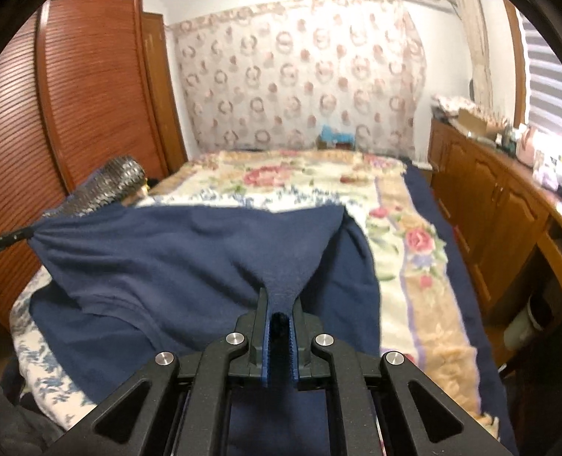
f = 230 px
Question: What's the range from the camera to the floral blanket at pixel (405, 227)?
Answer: Roughly 0.738 meters

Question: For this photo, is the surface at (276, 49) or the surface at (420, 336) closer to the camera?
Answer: The surface at (420, 336)

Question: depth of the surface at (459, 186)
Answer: Roughly 1.223 meters

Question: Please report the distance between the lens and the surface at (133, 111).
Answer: Roughly 1.010 meters

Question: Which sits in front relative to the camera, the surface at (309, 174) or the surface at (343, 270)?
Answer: The surface at (343, 270)

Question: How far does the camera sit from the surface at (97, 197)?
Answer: Roughly 0.390 meters

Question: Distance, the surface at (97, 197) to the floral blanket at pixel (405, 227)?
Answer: Roughly 0.930 meters

